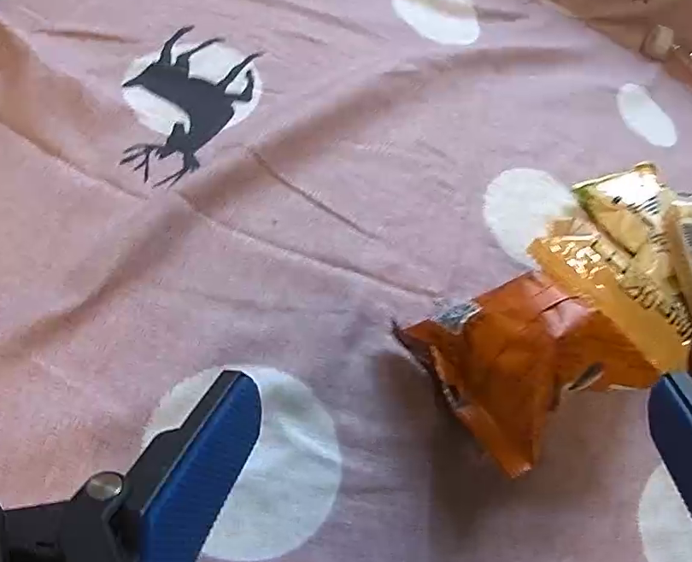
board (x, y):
no board in view
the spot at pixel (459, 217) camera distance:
25 centimeters
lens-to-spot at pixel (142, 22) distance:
25 centimeters
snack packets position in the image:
(601, 299)
